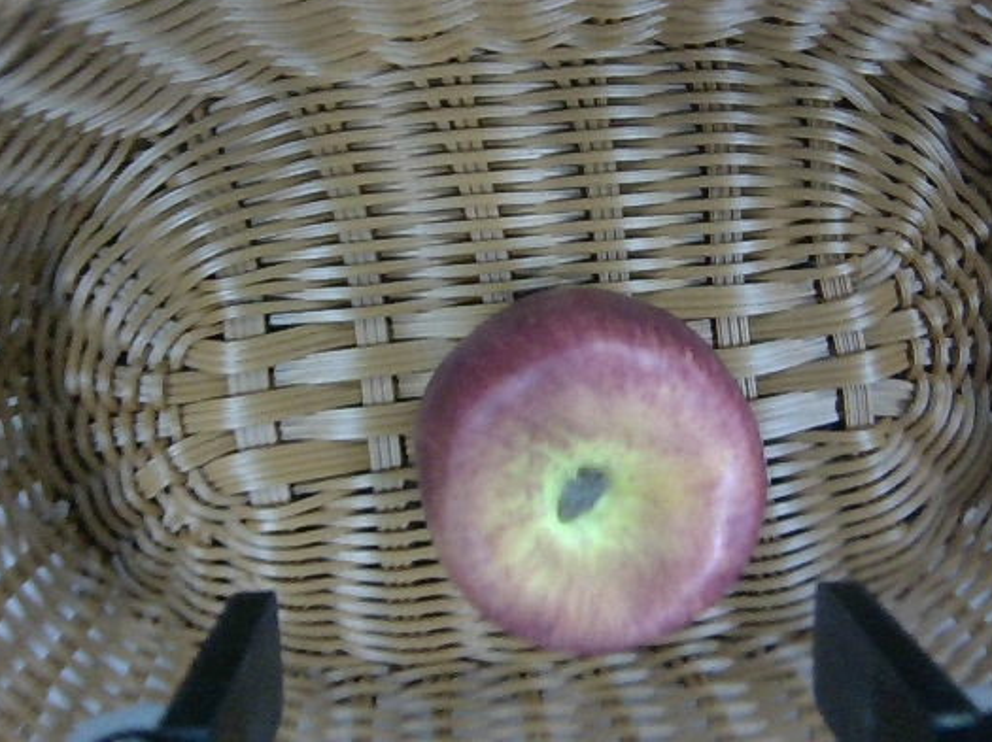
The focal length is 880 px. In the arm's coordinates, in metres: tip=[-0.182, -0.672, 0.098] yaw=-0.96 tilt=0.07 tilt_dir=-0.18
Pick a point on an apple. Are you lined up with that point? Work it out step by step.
Apple: pixel (592, 465)
Where the gripper would land: (534, 582)
Error right in the image ≈ 0.011 m
Error up in the image ≈ 0.023 m
Image right, in the arm's axes = (cos(yaw), sin(yaw)) = (cos(-0.96), sin(-0.96)) = (0.574, -0.819)
Image up, in the arm's axes = (-sin(yaw), cos(yaw)) = (0.819, 0.574)
Move = error right × image right + error up × image up = 0.011 × (0.574, -0.819) + 0.023 × (0.819, 0.574) = (0.025, 0.004) m
Goal = tip + move = (-0.182, -0.672) + (0.025, 0.004) = (-0.157, -0.668) m
Length of the move = √(0.025² + 0.004²) = 0.025 m
Lined up (within 0.02 m)? 0.025 ≥ 0.02, so no
